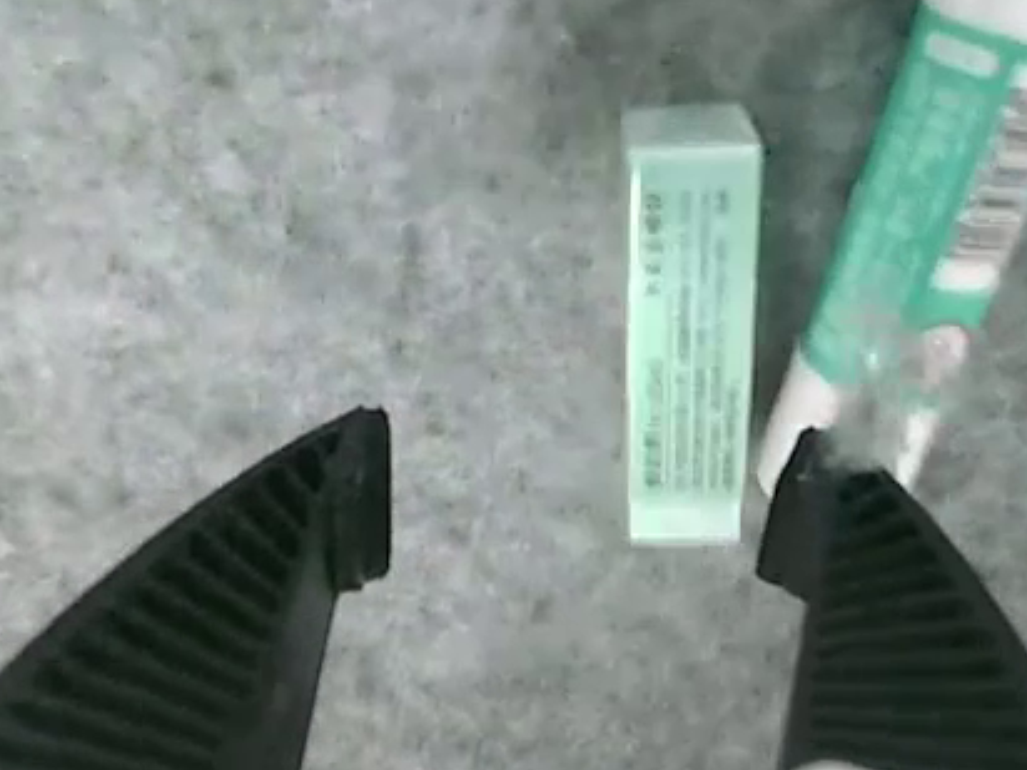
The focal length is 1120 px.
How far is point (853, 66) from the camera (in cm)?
15.2
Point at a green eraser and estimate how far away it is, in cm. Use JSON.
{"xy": [691, 320], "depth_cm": 14.7}
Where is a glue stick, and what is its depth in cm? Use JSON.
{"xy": [945, 163], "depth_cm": 13.5}
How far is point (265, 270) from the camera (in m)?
0.164
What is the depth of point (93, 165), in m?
0.158
